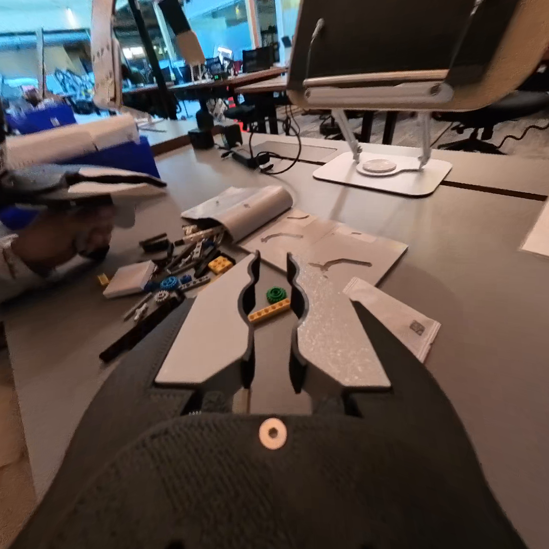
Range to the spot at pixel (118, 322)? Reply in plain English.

It's about 0.256 m away.

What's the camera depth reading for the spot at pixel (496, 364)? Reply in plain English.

That's 0.177 m.

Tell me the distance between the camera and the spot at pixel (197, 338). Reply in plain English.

The camera is 0.077 m from the spot at pixel (197, 338).

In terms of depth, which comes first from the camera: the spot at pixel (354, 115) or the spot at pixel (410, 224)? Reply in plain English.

The spot at pixel (410, 224) is nearer.

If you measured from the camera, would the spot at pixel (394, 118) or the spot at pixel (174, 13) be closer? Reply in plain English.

That would be the spot at pixel (394, 118).

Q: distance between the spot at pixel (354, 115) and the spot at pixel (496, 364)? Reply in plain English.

Roughly 2.664 m.

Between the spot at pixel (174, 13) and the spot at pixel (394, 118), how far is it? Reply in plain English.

2.137 m

